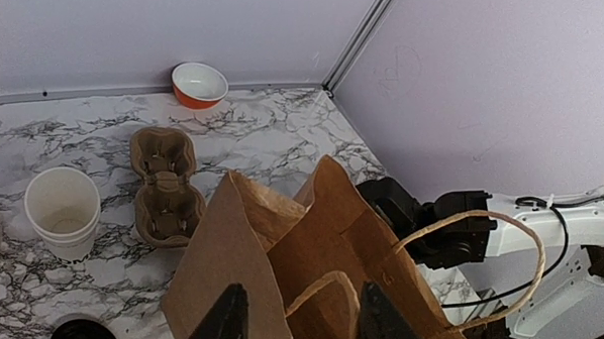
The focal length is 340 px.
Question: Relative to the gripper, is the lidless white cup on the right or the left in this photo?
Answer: left

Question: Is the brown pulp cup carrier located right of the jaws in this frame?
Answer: no

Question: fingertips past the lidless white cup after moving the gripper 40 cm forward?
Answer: yes

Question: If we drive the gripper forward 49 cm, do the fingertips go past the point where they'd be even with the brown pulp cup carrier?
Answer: yes

